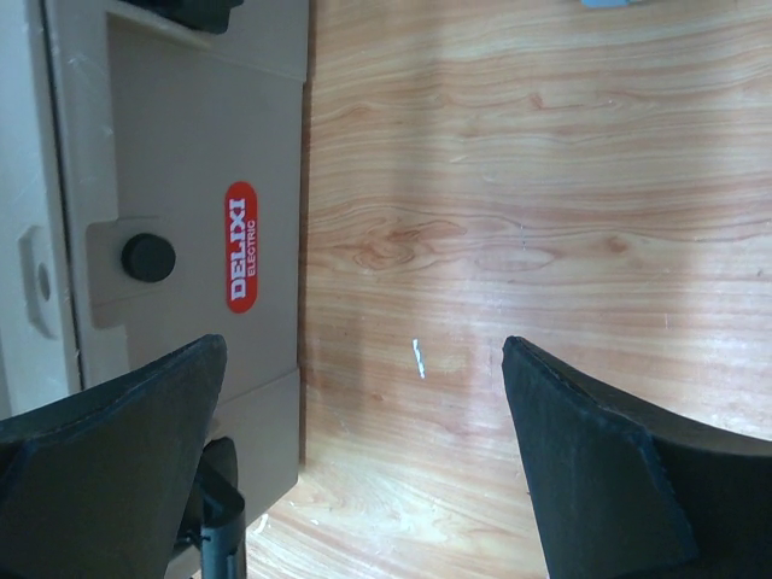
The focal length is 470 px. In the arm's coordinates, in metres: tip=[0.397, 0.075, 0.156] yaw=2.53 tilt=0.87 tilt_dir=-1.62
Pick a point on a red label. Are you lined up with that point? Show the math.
Red label: pixel (243, 280)
Spot straight below the gripper: (503, 286)
Offset right in the picture: about -0.141 m
Offset up in the picture: about 0.000 m
Picture right, in the arm's axes = (cos(yaw), sin(yaw)) = (cos(2.53), sin(2.53)) = (-0.819, 0.574)
Picture up, in the arm's axes = (-sin(yaw), cos(yaw)) = (-0.574, -0.819)
Move = offset right * picture right + offset up * picture up = -0.141 * (-0.819, 0.574) + 0.000 * (-0.574, -0.819) = (0.115, -0.081) m
Goal = tip + move = (0.397, 0.075) + (0.115, -0.081) = (0.512, -0.006) m
Length of the move = sqrt(0.115^2 + (-0.081)^2) = 0.141 m
Lined up (within 0.02 m)? 0.141 >= 0.02, so no
